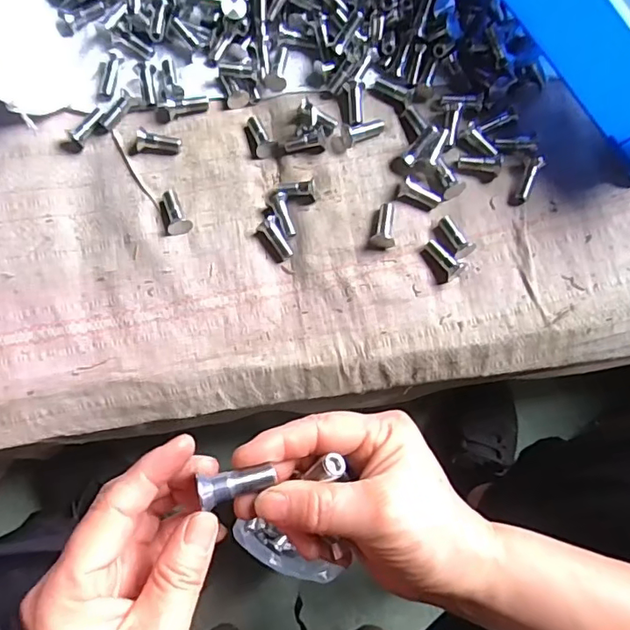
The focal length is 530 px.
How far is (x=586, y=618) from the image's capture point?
0.750ft

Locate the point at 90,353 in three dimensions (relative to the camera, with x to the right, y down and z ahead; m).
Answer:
(-0.173, 0.029, 0.406)

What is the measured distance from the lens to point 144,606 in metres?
0.203

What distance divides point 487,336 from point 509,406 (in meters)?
0.302

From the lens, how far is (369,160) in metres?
0.449

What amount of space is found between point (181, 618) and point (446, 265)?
31.0 cm

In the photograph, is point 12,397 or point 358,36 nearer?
point 12,397

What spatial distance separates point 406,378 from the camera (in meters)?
0.432

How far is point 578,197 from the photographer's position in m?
0.449

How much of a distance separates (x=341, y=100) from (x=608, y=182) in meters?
0.240

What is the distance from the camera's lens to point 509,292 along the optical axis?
42.5cm

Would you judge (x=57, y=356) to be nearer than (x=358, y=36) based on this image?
Yes

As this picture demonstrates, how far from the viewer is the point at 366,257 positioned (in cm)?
42.9

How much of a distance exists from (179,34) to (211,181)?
136mm

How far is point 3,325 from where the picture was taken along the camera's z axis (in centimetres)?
41.1

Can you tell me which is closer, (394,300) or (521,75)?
(394,300)

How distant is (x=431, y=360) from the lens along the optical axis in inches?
16.62

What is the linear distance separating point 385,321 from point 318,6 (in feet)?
0.924

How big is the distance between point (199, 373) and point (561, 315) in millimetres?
290

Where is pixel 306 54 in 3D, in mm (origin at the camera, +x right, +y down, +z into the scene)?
(-7, -230, 468)

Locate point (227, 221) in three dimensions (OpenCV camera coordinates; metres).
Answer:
(-0.072, -0.077, 0.436)
